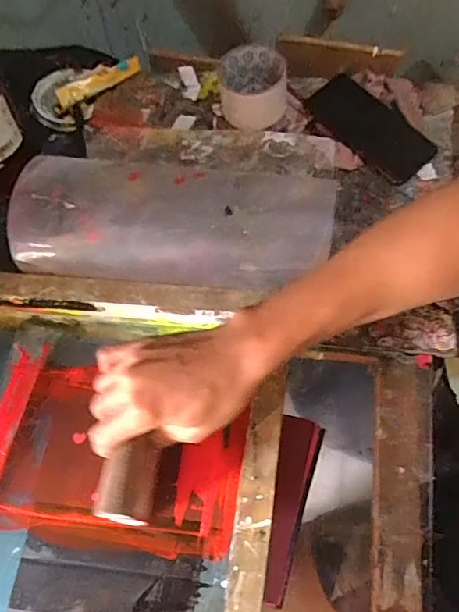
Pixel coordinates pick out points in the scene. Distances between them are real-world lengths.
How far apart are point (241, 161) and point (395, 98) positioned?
0.697ft

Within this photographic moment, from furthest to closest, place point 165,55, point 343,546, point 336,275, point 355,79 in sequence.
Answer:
1. point 165,55
2. point 355,79
3. point 343,546
4. point 336,275

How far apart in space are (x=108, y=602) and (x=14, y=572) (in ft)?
0.291

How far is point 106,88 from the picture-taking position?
67.1cm

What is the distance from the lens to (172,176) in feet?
1.604

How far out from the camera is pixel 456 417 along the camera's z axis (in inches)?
32.09

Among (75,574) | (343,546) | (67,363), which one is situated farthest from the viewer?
(67,363)

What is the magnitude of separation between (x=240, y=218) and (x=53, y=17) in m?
0.846

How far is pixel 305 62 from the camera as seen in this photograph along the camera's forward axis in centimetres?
68.6

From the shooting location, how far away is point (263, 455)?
1.272ft

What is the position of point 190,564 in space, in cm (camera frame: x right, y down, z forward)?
(-3.4, 22.3, 38.1)

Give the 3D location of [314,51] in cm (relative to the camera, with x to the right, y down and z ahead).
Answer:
(11.2, -31.5, 67.0)

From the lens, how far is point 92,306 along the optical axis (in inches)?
19.56

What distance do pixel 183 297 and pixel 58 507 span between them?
8.89 inches

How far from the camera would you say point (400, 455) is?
1.381ft

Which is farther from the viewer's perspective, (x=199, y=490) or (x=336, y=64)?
(x=336, y=64)

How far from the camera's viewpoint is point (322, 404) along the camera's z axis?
1.011 metres

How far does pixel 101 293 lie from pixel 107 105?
0.302m

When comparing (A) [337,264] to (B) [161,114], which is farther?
(B) [161,114]

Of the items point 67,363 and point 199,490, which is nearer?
point 199,490

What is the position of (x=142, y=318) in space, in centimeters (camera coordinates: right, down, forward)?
(-8.8, 1.8, 50.3)

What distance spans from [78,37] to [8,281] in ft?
2.594

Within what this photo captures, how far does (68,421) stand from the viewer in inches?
18.16
